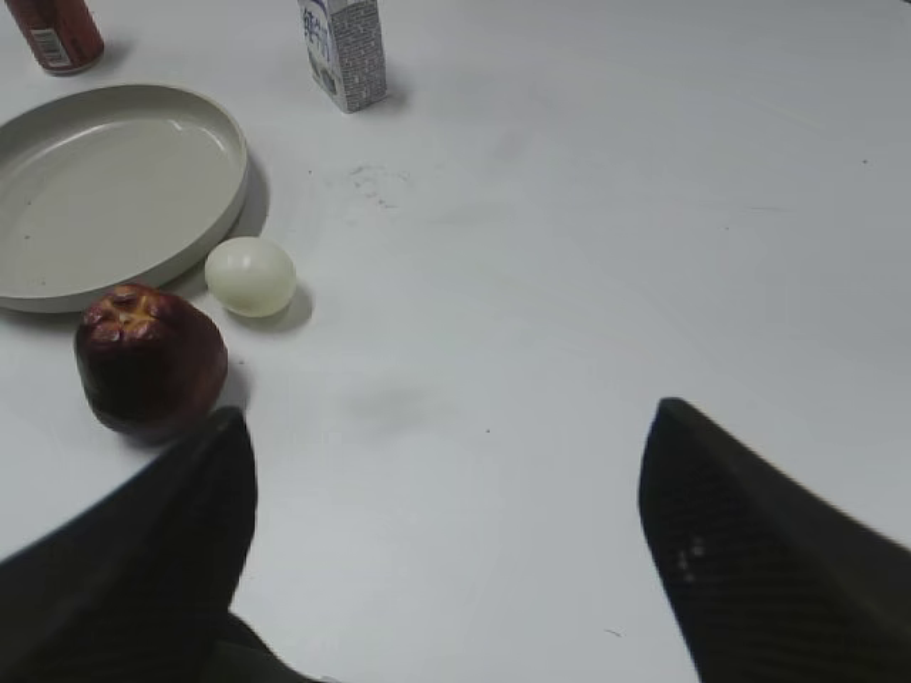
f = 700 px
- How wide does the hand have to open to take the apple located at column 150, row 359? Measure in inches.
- ~2.7 inches
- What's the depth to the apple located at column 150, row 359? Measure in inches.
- ~12.2 inches
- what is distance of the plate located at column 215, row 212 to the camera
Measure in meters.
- ~0.450 meters
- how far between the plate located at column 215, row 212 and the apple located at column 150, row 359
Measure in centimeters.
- ~16.5 centimeters
